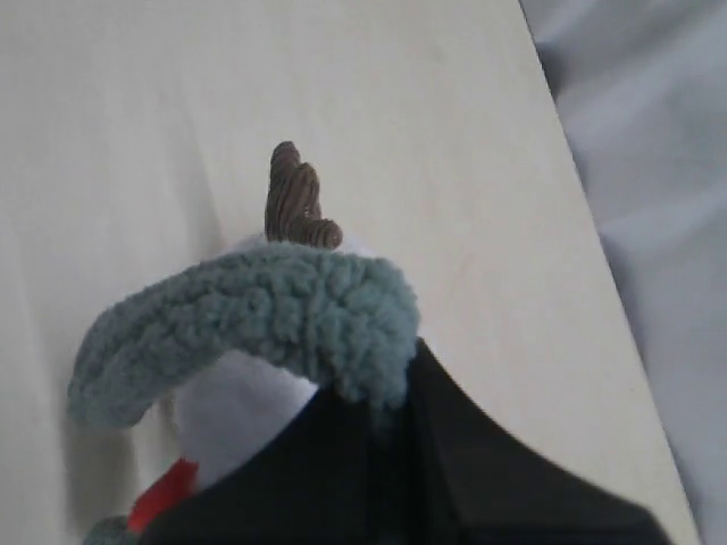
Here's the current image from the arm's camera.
Looking at the point at (51, 228) and the point at (652, 195), the camera sits closer to the point at (51, 228).
Judging by eye, the point at (684, 310) is 465 millimetres from the camera.
For the point at (427, 158) versus the point at (73, 239), closer to the camera is the point at (73, 239).
Measured in 3D, the distance from the point at (51, 228) to the point at (427, 158) is 276 millimetres.
